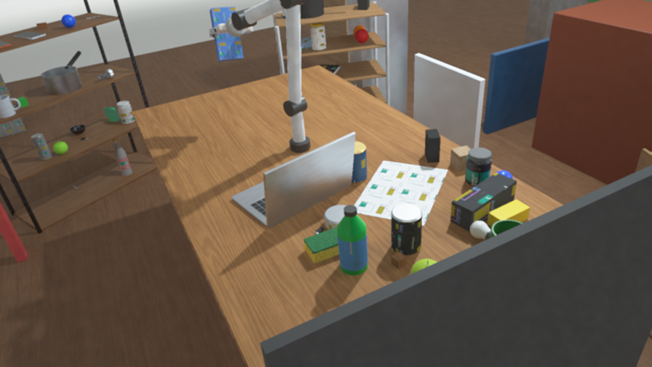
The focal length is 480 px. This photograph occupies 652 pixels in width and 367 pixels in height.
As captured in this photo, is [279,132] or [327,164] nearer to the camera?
[327,164]

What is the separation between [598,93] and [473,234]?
5.138 feet

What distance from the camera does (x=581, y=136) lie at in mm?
2487

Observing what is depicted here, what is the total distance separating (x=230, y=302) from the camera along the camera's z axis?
110.5cm

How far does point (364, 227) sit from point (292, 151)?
660 millimetres

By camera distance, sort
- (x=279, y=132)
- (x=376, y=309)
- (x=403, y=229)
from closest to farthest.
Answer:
(x=376, y=309)
(x=403, y=229)
(x=279, y=132)

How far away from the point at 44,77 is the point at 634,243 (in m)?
2.563

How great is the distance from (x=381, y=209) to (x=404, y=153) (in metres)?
0.329

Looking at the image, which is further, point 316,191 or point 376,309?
point 316,191

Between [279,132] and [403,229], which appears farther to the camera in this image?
[279,132]

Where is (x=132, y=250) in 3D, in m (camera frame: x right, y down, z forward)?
(-0.922, 0.320, 2.300)

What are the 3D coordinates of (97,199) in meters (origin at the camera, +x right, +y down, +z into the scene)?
(-1.275, 0.091, 2.696)

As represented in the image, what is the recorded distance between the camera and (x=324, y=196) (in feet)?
4.646

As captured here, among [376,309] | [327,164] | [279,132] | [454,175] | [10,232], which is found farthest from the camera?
[10,232]

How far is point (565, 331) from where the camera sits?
964 millimetres

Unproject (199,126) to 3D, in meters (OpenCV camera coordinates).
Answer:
(-0.508, -0.229, 1.937)

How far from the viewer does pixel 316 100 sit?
2060mm

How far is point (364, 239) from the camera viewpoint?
3.627 feet

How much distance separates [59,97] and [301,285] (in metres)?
1.941

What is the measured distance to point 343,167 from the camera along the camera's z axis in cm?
139.7

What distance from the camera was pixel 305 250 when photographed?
122.9 cm

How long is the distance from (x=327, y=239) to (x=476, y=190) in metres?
0.424

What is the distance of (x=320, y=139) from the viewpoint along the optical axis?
1.755 meters
